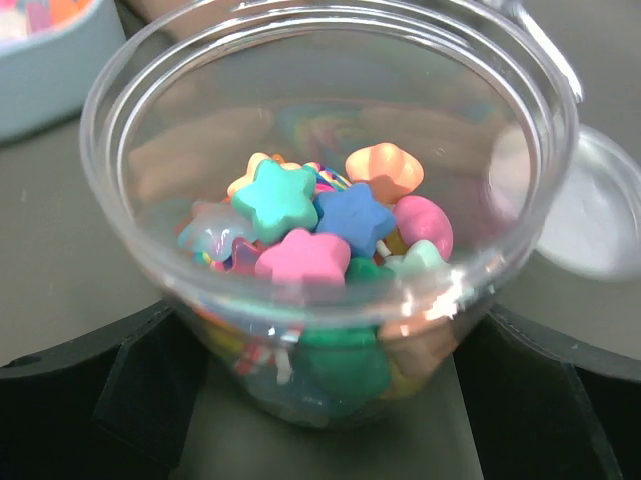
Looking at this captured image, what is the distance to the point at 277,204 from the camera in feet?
0.321

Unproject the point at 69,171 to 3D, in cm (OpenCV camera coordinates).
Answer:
(-9.6, -2.6, 14.5)

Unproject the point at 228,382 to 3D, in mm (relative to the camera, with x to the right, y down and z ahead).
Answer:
(-31, 46, 126)

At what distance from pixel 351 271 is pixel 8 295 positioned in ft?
0.377

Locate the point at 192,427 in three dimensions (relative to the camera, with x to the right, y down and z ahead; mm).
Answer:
(-41, 58, 120)

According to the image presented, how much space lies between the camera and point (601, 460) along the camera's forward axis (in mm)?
65

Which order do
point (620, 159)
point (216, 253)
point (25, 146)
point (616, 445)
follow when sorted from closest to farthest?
point (616, 445), point (216, 253), point (25, 146), point (620, 159)

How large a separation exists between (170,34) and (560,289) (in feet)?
0.596

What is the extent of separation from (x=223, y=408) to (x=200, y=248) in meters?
0.055

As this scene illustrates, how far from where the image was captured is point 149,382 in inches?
3.81

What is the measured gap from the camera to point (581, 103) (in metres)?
0.184

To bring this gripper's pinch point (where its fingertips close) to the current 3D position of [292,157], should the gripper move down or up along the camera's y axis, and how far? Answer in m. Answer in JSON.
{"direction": "up", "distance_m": 0.053}

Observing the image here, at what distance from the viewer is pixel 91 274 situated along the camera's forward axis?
132mm

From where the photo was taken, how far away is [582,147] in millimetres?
173

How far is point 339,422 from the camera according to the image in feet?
0.373

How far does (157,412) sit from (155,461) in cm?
1.2

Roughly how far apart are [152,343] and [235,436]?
4.3 centimetres

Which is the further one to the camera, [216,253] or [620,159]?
[620,159]

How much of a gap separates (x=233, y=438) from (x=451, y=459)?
0.225 ft

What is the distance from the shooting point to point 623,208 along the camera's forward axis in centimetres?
16.3

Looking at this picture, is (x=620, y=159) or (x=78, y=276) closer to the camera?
(x=78, y=276)

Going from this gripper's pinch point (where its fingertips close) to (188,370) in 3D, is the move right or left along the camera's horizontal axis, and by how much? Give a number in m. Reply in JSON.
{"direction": "left", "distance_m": 0.044}

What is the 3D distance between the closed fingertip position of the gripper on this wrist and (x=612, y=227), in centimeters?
12.0

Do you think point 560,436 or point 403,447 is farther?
point 403,447

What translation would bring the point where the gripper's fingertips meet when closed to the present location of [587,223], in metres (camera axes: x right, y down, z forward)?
(0.106, -0.026, 0.009)

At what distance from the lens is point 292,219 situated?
9.6cm

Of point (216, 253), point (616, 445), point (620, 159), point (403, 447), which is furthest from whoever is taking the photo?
point (620, 159)
